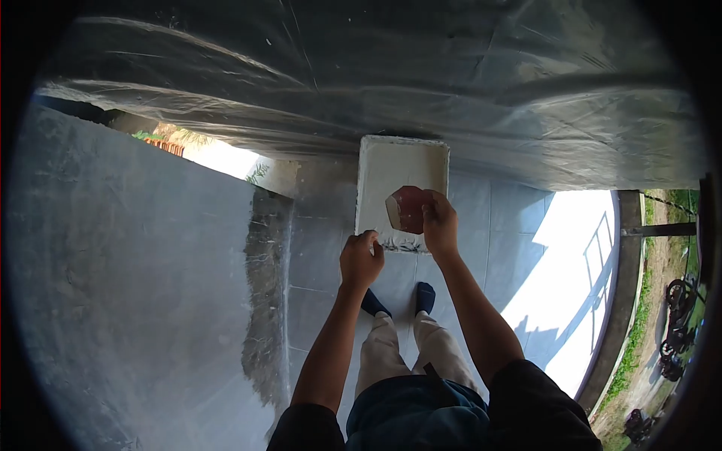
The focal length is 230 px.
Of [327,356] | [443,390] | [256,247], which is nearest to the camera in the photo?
[327,356]

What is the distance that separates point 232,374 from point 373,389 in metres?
0.602

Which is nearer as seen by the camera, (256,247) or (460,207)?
(256,247)

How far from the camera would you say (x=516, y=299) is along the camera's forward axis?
40.94 inches

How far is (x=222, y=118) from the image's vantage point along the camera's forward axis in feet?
1.747

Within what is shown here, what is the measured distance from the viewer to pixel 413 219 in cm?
44.4

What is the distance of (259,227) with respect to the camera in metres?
0.935

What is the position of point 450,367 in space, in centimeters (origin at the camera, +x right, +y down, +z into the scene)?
(24.4, 36.9, 51.2)

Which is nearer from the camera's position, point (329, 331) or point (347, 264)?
point (329, 331)

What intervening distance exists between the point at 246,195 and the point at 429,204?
70.1 centimetres

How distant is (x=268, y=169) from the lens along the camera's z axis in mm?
1278

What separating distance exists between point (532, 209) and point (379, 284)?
0.967 metres

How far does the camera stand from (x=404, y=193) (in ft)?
1.441

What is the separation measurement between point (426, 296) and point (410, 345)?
0.306 m

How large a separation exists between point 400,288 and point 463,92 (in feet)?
3.226

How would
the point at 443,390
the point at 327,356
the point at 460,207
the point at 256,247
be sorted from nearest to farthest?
the point at 327,356
the point at 443,390
the point at 256,247
the point at 460,207

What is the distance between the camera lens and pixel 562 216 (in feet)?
4.287

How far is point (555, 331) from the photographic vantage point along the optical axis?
989 millimetres

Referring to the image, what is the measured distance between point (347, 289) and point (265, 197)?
715 millimetres

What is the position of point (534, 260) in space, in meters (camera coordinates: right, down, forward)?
(0.988, 0.164, 1.029)

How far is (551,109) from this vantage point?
10.99 inches

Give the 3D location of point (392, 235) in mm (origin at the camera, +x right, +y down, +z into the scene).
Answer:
(99, 13, 707)
